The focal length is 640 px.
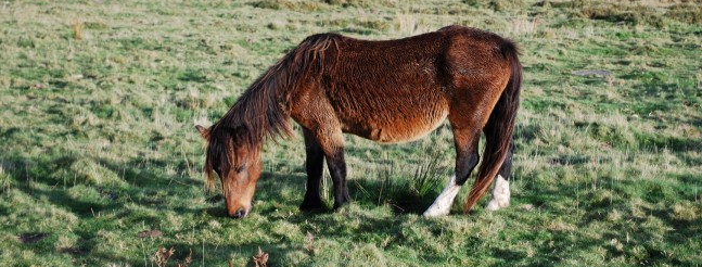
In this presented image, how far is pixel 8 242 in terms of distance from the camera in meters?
6.02

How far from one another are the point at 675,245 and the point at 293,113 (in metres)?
3.58

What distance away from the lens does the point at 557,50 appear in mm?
18170

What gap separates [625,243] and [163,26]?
2039 cm

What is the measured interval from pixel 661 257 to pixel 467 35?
2.58 meters

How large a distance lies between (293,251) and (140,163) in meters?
4.15

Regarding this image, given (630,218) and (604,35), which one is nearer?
(630,218)

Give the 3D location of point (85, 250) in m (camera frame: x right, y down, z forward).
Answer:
(-2.41, 1.06, 5.91)

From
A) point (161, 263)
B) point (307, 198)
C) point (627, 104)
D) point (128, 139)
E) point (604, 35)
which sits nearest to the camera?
point (161, 263)

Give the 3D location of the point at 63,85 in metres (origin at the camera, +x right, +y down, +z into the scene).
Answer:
(-6.23, -1.05, 14.16)

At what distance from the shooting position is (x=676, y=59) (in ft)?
55.0

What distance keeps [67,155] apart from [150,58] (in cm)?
838

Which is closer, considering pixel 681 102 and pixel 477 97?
pixel 477 97

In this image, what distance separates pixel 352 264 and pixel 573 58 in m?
13.9

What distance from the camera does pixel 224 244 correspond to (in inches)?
231

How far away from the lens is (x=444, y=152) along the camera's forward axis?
868 centimetres

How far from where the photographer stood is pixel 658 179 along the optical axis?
708 cm

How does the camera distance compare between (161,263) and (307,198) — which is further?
(307,198)

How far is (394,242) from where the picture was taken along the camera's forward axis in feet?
18.9

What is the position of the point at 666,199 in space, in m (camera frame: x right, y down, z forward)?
(3.27, 0.68, 6.55)

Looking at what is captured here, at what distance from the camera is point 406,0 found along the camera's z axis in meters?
35.5

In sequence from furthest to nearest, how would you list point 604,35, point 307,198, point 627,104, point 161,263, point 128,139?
point 604,35, point 627,104, point 128,139, point 307,198, point 161,263

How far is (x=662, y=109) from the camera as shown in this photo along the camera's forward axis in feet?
38.4
